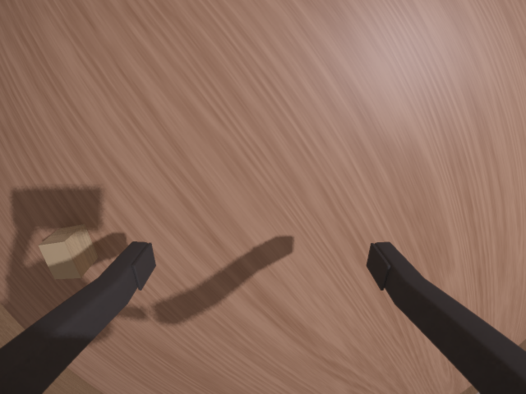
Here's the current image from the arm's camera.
### How far is the block from where the picture was taken? Tell me briefly.
Approximately 5.3 in.

### Which side of the fingers is the block on, and how far over? Answer in a sentence.
It's 4.8 in to the left.

### What left/right and up/down correction puts pixel 316,155 dead ahead of the jaws? Reply in plain English.
1.3 in to the right and 1.4 in up to line up with pixel 316,155.

### Are the gripper and pixel 211,276 aligned to within 1.4 in?
no

### Verify: TCP axis passes within 0.61 in of pixel 278,258.
no

### Camera distance of pixel 316,155? Tell me briefly.
Roughly 6.0 in from the viewpoint.

